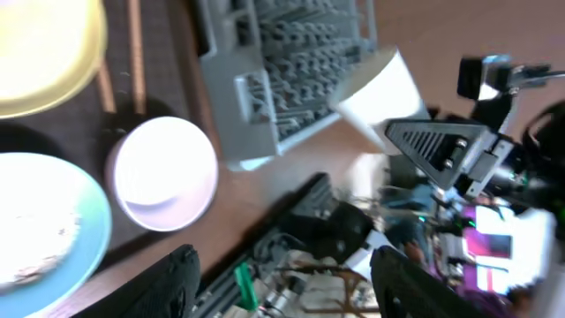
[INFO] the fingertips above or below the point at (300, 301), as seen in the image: Above.
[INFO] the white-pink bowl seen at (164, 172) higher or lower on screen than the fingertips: Higher.
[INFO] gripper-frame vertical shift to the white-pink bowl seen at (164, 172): Down by 4 inches.
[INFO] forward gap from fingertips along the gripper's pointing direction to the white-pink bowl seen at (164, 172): 9 inches.
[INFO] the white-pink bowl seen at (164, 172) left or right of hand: Left.
